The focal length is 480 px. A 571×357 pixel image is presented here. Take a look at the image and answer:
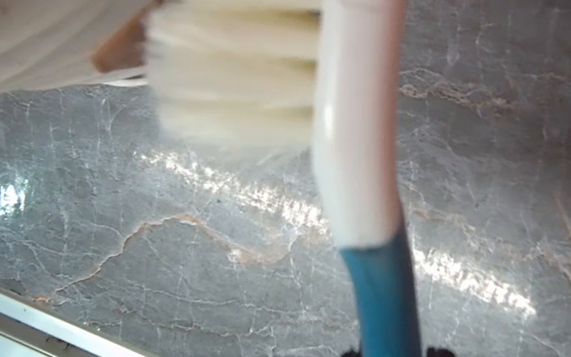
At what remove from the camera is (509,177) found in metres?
0.177

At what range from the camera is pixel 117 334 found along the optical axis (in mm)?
248

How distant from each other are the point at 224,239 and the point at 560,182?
0.463 ft

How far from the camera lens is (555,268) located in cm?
17.9

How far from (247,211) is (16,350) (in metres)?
0.130

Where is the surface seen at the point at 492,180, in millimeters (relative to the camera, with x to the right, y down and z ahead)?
(82, 1, 180)

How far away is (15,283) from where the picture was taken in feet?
0.850

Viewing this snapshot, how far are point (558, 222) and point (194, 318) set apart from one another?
6.31 inches

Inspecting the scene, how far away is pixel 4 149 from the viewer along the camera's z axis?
9.69 inches

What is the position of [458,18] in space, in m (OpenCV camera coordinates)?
(0.066, -0.057, 0.171)

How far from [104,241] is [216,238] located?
0.052 m

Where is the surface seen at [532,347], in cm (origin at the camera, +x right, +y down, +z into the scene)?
(10.1, 6.4, 18.8)

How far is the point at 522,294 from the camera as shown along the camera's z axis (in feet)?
0.608

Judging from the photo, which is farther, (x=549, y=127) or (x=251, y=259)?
(x=251, y=259)

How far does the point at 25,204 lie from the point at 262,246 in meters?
0.111

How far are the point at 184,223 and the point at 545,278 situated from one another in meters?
0.153

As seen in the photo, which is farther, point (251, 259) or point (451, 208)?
point (251, 259)

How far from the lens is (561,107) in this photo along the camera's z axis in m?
0.165

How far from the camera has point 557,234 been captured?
0.176 m

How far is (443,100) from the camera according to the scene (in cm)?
17.9
